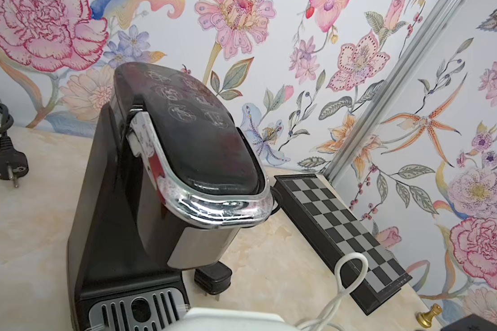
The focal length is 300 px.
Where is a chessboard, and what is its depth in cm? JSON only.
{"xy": [326, 223], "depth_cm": 63.1}
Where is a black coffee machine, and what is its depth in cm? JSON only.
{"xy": [174, 188], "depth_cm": 18.7}
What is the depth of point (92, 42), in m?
0.48
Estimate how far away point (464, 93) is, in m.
0.70
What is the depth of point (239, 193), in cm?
21.3
